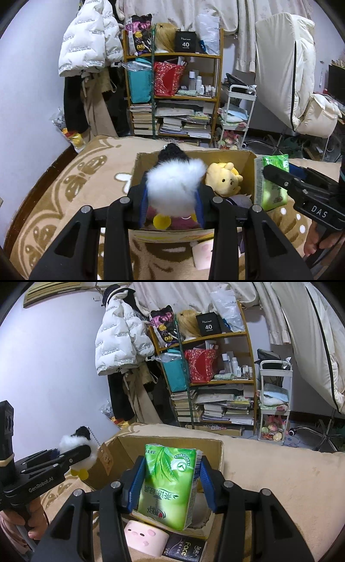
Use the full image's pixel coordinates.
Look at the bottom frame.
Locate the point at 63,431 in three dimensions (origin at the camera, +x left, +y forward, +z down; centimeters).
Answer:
(97.8, 90.6, 6.0)

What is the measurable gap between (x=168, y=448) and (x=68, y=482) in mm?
522

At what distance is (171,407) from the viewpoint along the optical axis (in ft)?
3.851

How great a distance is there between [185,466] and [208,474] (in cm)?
1.9

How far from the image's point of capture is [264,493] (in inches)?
2.37

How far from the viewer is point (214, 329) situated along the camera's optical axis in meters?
0.664

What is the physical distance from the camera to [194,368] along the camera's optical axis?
0.876m

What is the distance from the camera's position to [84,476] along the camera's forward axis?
5.76 inches

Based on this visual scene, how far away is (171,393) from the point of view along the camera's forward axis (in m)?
1.055

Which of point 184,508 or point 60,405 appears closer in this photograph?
point 184,508

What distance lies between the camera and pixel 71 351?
0.834 meters

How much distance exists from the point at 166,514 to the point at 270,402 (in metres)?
0.774

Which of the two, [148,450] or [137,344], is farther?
[137,344]

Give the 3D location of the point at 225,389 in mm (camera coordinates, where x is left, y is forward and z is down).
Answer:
(-404, 919, -263)

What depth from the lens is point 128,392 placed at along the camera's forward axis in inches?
42.24

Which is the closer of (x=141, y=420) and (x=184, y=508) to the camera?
(x=184, y=508)

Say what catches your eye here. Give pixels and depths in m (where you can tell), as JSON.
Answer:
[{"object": "black tissue pack", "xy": [185, 549]}, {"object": "pink roll-shaped plush", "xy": [145, 535], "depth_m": 0.145}, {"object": "green tissue pack", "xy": [170, 484], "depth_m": 0.099}]

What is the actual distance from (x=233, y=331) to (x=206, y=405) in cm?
59.0
